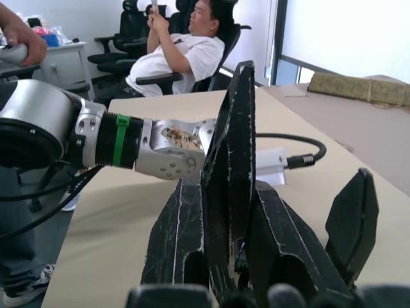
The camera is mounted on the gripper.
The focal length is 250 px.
[INFO] farther from viewpoint the person at x=172, y=54 vs pixel x=90, y=142: The person at x=172, y=54.
[INFO] closer to camera (the table at x=116, y=212 vs pixel x=62, y=161): Pixel x=62, y=161.
[INFO] nearer item, pixel x=19, y=259 vs pixel x=286, y=27: Pixel x=19, y=259.
[INFO] the person at x=172, y=54 to pixel x=195, y=63 dist: 119 mm.
